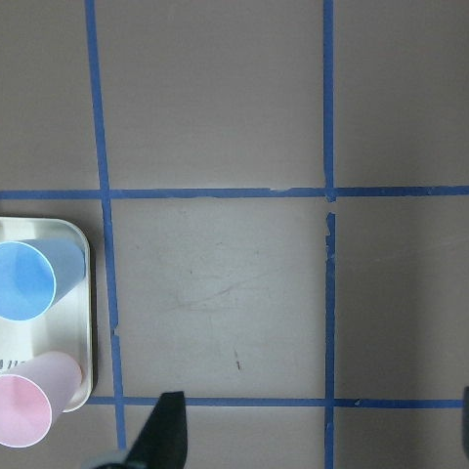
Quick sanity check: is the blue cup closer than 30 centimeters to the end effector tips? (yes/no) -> No
